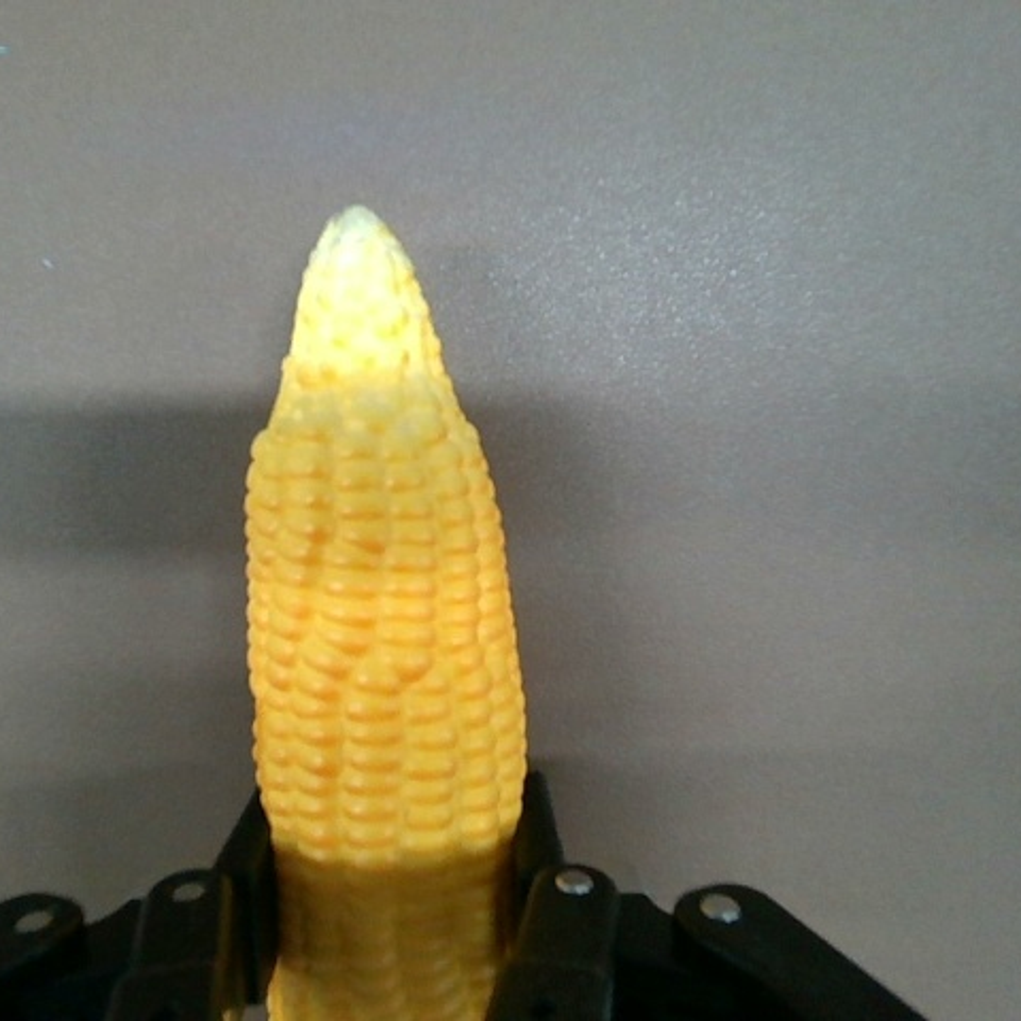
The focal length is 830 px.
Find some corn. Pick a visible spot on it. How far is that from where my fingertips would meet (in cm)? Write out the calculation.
Where the fingertips would meet: pixel (403, 813), depth ~ 16.4 cm
Corn: pixel (383, 660), depth ~ 12.2 cm
Forward = object depth - fingertip depth = 12.2 - 16.4 = -4.2 cm
Right of the fingertips ~ 0.0 cm
Down from the fingertips ~ -3.8 cm
Total distance = sqrt(forward**2 + right**2 + down**2) = sqrt((-4.2)**2 + 0.0**2 + (-3.8)**2) = 5.7 cm
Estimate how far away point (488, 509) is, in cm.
12.9
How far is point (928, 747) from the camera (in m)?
0.16
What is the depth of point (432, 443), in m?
0.12
